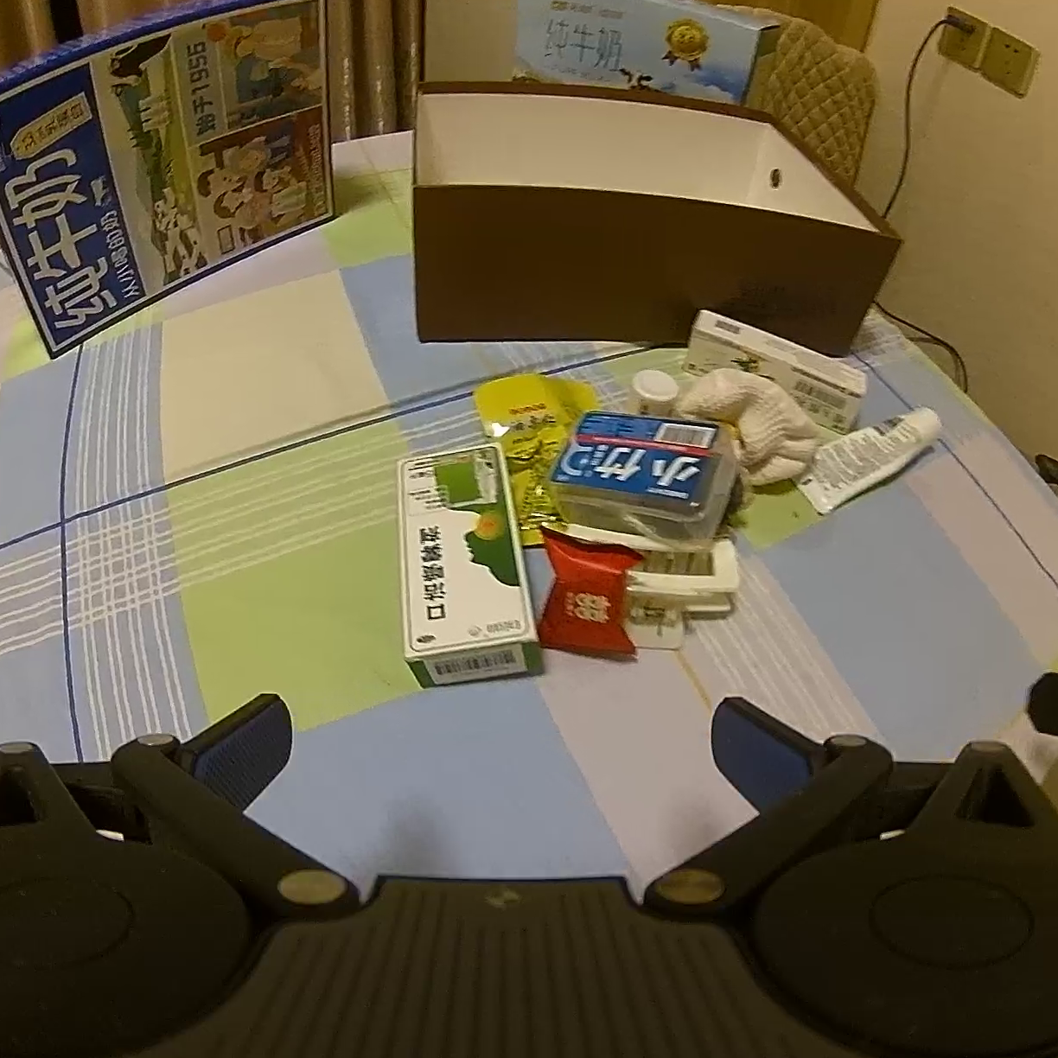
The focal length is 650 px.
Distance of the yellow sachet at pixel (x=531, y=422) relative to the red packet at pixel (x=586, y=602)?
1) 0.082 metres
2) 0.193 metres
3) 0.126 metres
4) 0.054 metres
3)
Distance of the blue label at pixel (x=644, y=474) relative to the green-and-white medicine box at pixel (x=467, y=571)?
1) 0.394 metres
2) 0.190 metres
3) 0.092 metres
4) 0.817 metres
3)
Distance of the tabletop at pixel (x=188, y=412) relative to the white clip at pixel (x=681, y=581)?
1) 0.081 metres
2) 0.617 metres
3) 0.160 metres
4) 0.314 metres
4)
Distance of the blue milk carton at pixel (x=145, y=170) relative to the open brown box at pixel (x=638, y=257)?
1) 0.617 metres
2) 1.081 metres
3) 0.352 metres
3)
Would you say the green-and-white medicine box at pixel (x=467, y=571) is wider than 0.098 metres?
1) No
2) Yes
1)
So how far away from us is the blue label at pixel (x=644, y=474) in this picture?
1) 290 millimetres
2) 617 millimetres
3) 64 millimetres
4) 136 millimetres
1)
